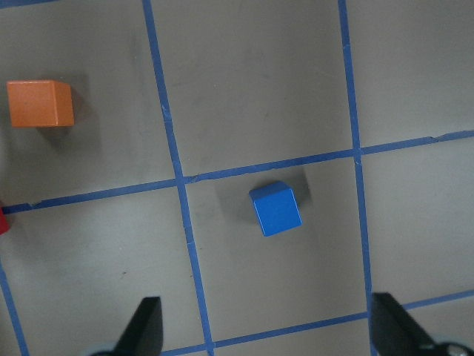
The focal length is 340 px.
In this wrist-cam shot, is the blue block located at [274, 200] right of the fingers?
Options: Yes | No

Yes

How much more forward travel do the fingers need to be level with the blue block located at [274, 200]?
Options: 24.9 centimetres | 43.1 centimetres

24.9 centimetres

